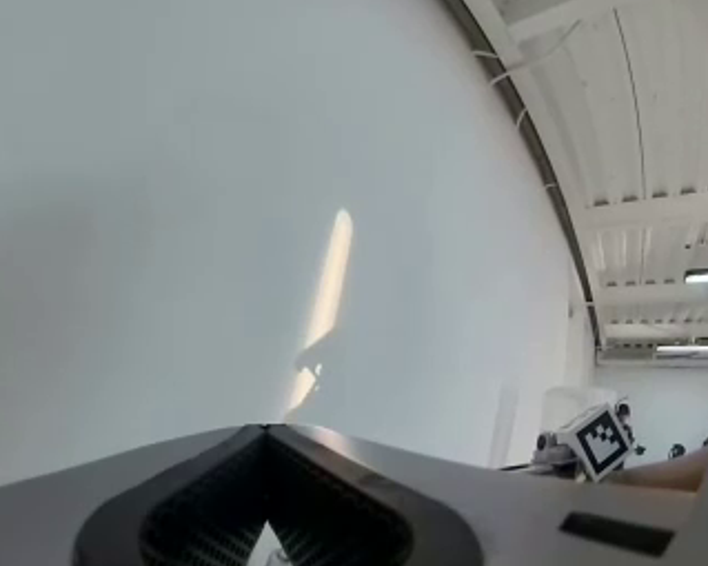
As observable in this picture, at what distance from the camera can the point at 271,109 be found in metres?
0.558

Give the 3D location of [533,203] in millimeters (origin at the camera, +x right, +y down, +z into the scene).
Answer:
(1126, -475, 2034)

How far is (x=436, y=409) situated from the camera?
949mm

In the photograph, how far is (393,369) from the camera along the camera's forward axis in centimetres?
79.1

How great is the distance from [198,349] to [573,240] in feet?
10.967

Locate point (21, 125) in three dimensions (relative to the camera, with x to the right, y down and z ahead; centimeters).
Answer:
(-38.5, -19.2, 25.0)

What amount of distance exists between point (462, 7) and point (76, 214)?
181.2cm

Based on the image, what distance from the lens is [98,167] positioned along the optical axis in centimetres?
33.0

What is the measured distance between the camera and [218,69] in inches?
18.59

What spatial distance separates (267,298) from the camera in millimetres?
529

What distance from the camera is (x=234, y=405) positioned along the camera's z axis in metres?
0.472

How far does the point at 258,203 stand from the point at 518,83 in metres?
1.716

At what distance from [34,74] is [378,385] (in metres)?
0.827

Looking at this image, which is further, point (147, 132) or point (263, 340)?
point (263, 340)

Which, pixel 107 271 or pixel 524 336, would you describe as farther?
pixel 524 336

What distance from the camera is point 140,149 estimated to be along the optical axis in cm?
37.4

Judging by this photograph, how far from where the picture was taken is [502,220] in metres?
1.504

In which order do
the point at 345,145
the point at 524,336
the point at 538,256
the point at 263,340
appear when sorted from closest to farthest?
the point at 263,340 < the point at 345,145 < the point at 524,336 < the point at 538,256

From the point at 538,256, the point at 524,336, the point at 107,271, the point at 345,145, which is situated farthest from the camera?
the point at 538,256

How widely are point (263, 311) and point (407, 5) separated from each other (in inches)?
50.67

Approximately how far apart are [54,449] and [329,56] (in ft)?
2.963

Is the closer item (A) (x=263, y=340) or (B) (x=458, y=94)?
(A) (x=263, y=340)

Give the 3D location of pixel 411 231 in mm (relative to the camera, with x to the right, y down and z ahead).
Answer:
(151, -131, 882)
